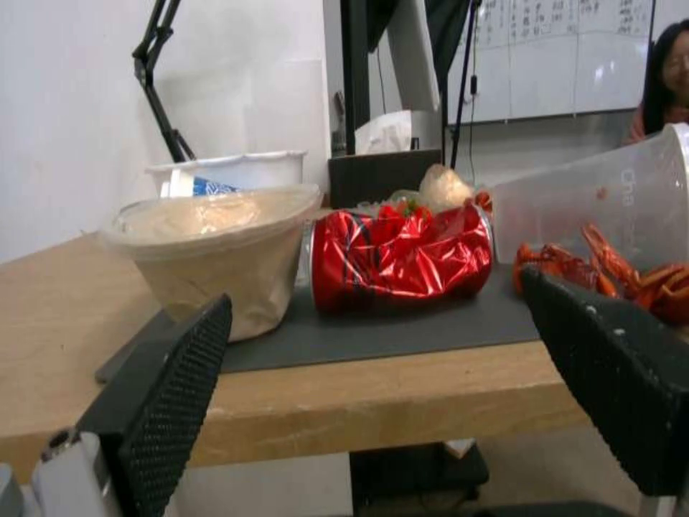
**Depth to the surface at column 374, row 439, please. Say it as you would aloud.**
Seventeen centimetres

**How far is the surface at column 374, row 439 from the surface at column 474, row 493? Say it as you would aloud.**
One hundred eight centimetres

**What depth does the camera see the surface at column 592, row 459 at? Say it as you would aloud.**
One hundred sixteen centimetres

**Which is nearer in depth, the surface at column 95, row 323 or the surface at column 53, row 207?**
The surface at column 95, row 323

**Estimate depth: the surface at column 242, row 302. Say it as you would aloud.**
Twenty-one centimetres

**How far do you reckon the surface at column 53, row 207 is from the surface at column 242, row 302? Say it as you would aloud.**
Eighty-four centimetres

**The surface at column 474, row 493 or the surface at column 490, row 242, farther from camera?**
The surface at column 474, row 493

